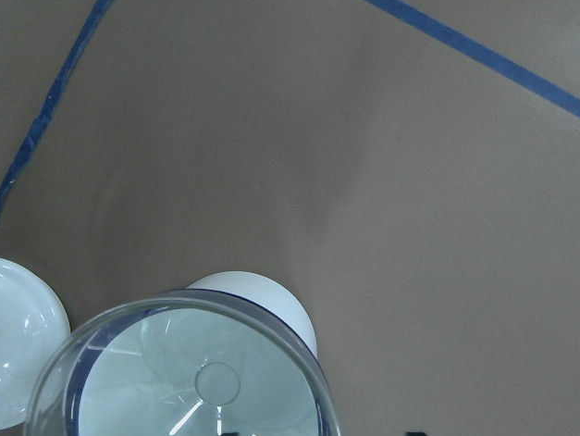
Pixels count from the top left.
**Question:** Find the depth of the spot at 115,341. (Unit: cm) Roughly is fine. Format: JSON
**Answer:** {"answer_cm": 18}

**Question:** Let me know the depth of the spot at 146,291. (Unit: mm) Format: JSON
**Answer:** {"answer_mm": 272}

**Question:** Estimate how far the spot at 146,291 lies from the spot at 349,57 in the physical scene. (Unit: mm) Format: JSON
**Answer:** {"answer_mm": 191}

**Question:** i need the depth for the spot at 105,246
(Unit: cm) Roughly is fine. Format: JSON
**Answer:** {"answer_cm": 27}

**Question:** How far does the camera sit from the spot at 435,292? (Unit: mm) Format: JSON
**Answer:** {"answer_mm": 263}

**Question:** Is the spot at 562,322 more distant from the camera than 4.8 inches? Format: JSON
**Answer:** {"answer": true}

